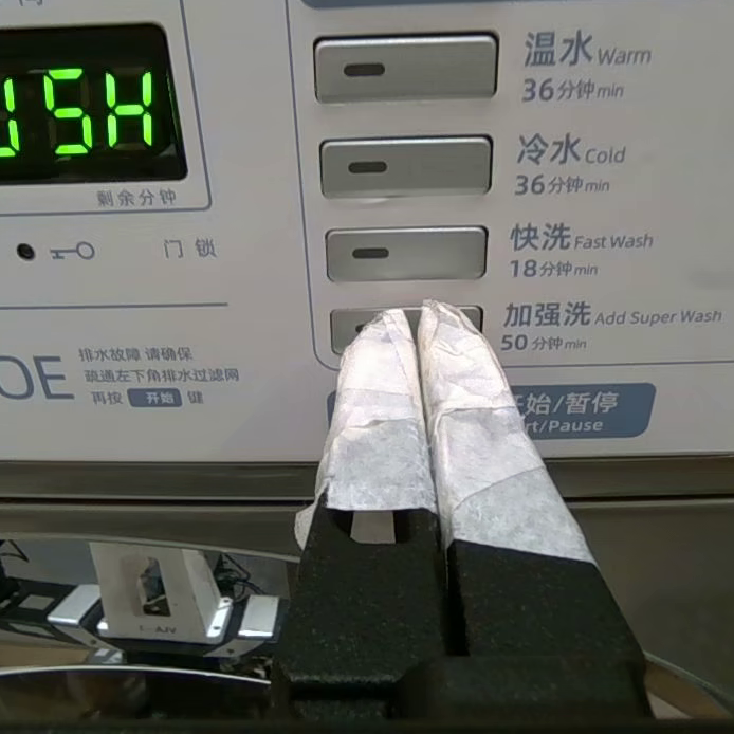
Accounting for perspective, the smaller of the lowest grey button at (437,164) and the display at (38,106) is the lowest grey button.
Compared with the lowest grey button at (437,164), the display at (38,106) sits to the left in the photo.
